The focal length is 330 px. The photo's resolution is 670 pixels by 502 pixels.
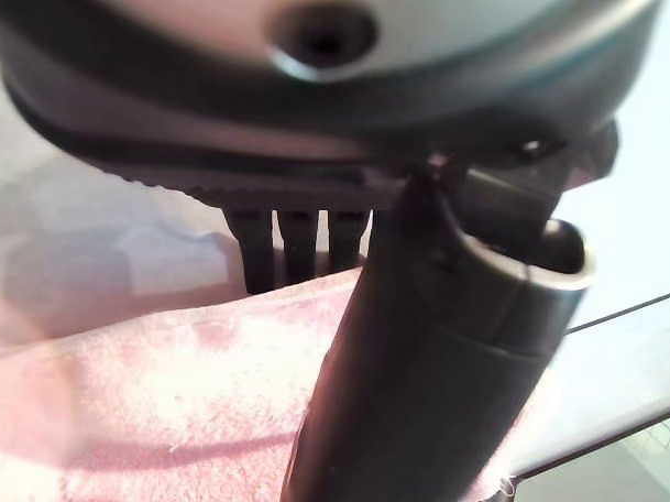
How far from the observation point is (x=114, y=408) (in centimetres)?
14.2

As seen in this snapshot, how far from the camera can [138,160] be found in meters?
0.06

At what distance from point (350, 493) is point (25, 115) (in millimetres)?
102

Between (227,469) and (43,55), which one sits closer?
(43,55)

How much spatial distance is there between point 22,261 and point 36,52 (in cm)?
16.8

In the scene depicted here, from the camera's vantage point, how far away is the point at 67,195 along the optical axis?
15.9 cm

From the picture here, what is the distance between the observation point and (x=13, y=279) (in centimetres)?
17.1

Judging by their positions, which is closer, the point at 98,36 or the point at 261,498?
the point at 98,36

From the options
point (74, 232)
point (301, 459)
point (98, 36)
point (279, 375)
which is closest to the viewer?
point (98, 36)

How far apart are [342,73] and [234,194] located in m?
0.05

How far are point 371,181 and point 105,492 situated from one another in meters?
0.18

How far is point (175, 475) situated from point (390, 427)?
137mm

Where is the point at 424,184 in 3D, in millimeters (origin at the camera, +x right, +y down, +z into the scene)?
(16, -12, 60)

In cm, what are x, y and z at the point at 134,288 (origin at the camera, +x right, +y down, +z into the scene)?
(-11.3, 2.2, 18.6)

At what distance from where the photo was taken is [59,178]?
6.08 inches

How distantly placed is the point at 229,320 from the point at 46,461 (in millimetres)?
101

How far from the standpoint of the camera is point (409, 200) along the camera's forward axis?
0.06 metres

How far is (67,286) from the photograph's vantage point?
0.18 m

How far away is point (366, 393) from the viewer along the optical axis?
6.7 cm

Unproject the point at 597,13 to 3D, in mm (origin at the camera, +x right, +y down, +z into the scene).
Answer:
(31, -28, 39)

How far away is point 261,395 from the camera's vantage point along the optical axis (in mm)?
141

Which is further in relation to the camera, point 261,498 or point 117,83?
point 261,498

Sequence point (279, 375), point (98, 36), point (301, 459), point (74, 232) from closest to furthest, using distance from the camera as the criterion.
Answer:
1. point (98, 36)
2. point (301, 459)
3. point (279, 375)
4. point (74, 232)
